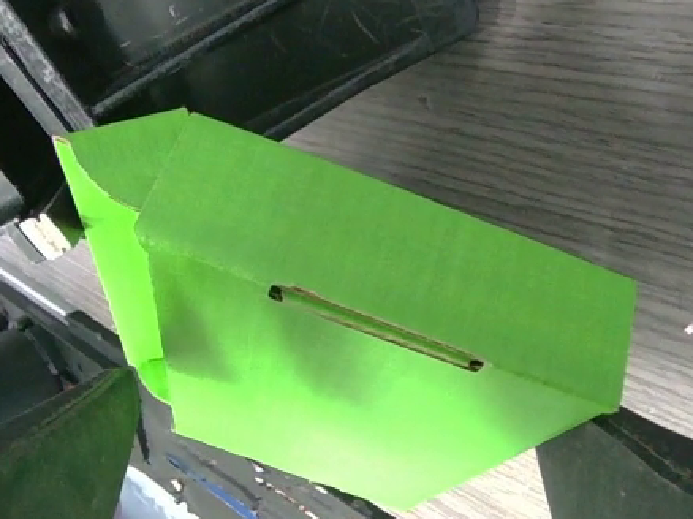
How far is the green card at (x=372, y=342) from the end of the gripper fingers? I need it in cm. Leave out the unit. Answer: 4.4
